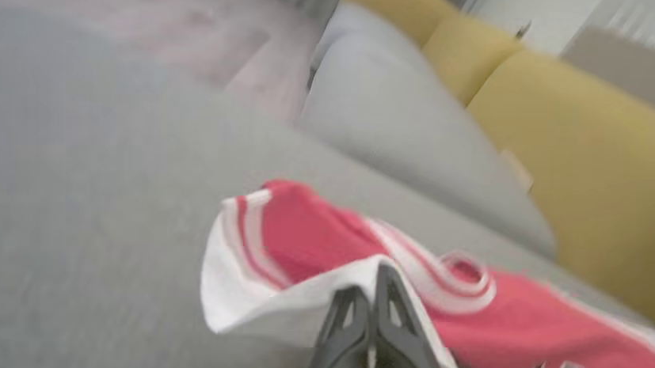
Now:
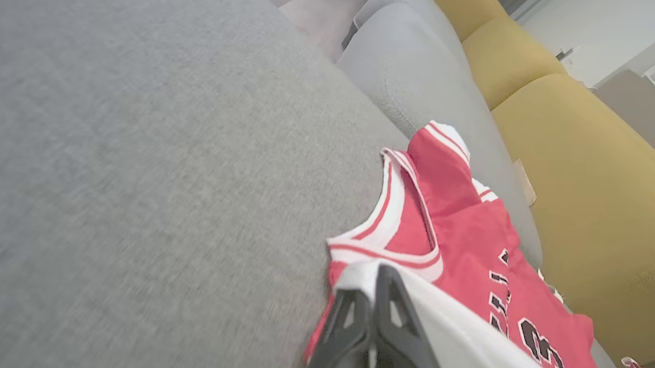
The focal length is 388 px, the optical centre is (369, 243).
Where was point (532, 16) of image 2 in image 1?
[483, 3]
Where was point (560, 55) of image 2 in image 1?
[519, 32]
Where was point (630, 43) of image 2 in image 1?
[585, 1]
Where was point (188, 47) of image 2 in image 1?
[121, 178]
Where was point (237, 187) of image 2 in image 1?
[191, 308]
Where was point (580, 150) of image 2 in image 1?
[564, 122]
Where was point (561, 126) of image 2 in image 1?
[538, 103]
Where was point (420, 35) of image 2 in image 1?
[375, 59]
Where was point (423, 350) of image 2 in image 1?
on the gripper
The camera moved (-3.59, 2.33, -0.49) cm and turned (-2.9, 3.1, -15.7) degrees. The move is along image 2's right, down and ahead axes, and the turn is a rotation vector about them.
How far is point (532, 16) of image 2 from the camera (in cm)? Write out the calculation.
Same point in image 1: (483, 3)
Lens distortion: small
Without the rotation = (483, 3) rotated by (2.9, -3.1, 15.7) degrees = (528, 18)
Parallax in x = 528 - 532 = -4 px, too small to triangulate
Estimated depth ≈ 290.6 cm
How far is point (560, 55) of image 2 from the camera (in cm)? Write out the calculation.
Same point in image 1: (519, 32)
Lens distortion: small
Without the rotation = (519, 32) rotated by (2.9, -3.1, 15.7) degrees = (553, 58)
Parallax in x = 553 - 560 = -7 px, too small to triangulate
Estimated depth ≈ 221.3 cm
